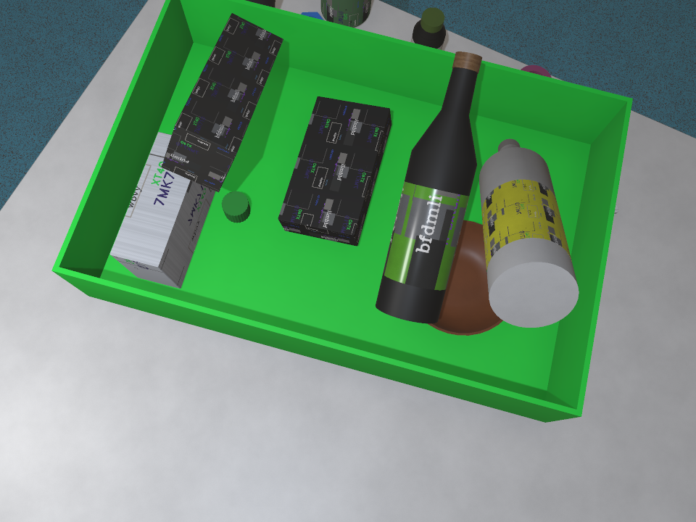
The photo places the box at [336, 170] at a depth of 85.1 cm.
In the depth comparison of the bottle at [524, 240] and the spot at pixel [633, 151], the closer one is the bottle at [524, 240].
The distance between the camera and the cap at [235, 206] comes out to 85.5 cm.
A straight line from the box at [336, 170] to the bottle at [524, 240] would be 28.3 cm long.
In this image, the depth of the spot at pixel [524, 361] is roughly 83.7 cm.
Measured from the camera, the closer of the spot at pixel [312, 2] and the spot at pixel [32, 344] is the spot at pixel [32, 344].
